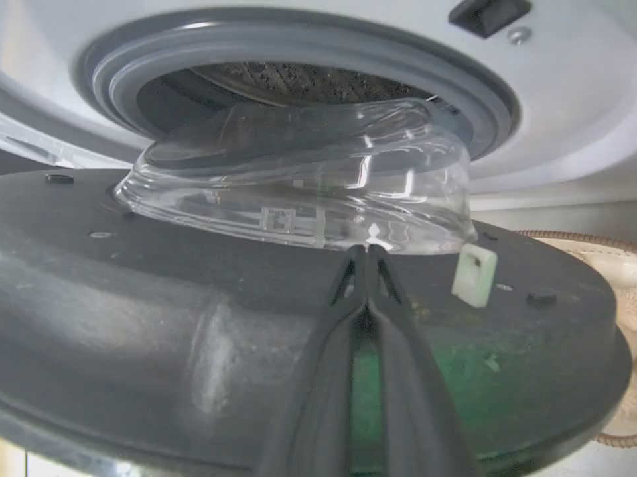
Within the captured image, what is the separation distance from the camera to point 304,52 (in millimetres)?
143

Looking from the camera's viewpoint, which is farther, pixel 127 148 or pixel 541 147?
pixel 127 148

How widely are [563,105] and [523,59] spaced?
54mm

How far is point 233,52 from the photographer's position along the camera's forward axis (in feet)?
0.493

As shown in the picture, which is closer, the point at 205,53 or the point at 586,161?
the point at 205,53

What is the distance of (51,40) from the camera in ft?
0.558

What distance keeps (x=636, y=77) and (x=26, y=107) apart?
0.398 metres

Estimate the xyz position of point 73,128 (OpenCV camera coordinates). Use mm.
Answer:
(-223, -101, 317)

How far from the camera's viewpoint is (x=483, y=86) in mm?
153

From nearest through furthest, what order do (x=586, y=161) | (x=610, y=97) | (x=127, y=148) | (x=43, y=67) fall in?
(x=610, y=97), (x=43, y=67), (x=586, y=161), (x=127, y=148)

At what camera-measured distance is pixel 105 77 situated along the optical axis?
19.3 cm

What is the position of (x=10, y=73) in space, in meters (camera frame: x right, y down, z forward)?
(-0.199, -0.107, 0.222)

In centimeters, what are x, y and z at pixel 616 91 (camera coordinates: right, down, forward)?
(13.9, -6.9, 13.2)

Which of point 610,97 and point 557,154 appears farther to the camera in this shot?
point 557,154

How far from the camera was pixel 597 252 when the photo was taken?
0.353 meters

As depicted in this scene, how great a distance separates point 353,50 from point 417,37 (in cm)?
2.8

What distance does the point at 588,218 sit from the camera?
43.5cm

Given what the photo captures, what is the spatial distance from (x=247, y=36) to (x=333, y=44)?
0.036m

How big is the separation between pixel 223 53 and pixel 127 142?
25.6 centimetres

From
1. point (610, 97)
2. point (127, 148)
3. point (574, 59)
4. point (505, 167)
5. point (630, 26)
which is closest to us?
point (630, 26)

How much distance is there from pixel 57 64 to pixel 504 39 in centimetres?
23.9

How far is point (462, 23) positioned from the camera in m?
0.115

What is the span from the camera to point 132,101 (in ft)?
0.746
